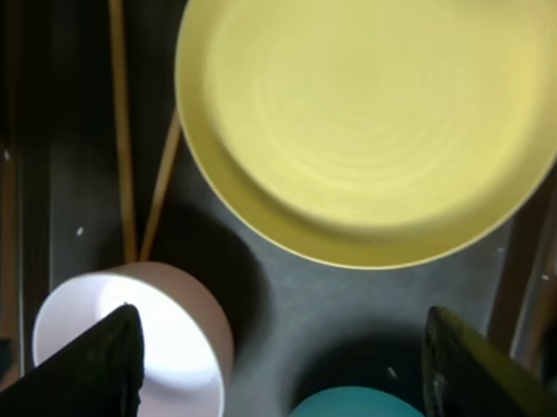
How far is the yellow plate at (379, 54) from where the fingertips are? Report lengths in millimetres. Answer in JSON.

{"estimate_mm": 181}

